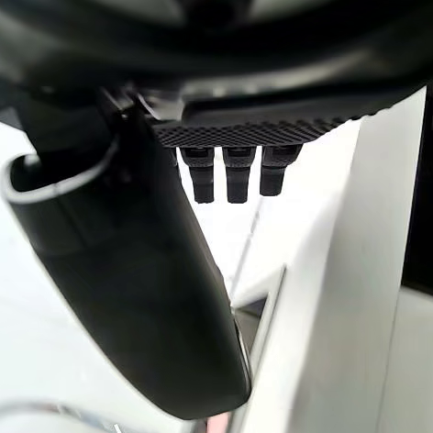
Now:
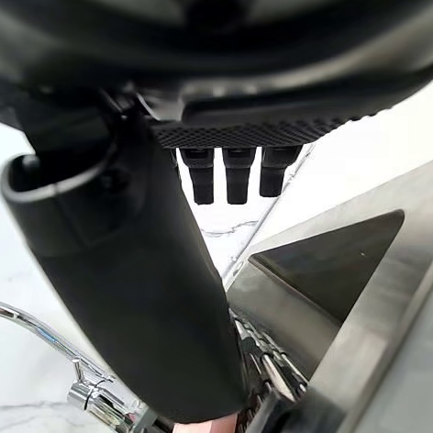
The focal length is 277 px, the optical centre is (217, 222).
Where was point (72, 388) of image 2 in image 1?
out of view
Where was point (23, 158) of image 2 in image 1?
on the gripper
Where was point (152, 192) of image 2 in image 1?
on the gripper
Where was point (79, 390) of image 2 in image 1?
out of view
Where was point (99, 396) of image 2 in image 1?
out of view
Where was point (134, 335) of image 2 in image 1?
on the gripper
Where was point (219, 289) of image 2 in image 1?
on the gripper
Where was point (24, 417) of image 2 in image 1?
out of view
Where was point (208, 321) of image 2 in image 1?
on the gripper
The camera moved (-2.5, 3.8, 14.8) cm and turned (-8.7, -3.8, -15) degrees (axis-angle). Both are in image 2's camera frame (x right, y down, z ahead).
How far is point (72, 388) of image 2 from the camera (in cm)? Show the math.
Match in image 1: out of view, so can't triangulate
Estimated depth: about 37.1 cm
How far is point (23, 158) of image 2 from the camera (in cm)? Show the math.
Match in image 1: it moves with the camera, so can't triangulate
Estimated depth: about 5.2 cm
